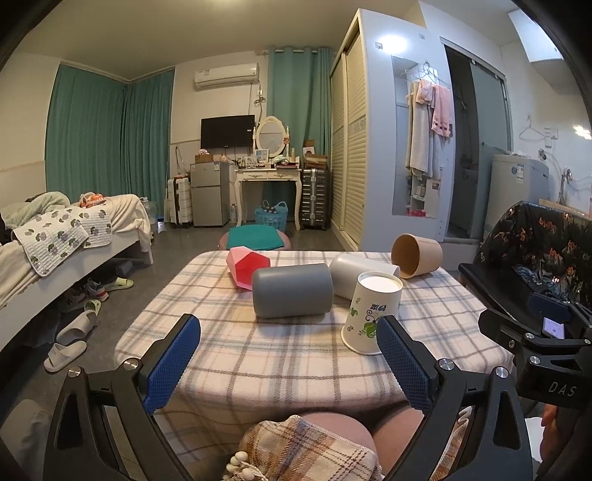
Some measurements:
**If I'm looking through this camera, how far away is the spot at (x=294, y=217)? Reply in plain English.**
The range from the camera to the spot at (x=294, y=217) is 2.63 meters.

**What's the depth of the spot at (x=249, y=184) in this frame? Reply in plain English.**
The distance from the camera to the spot at (x=249, y=184) is 2.69 meters.

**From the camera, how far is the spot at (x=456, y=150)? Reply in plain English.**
Looking through the camera, the spot at (x=456, y=150) is about 2.02 meters away.

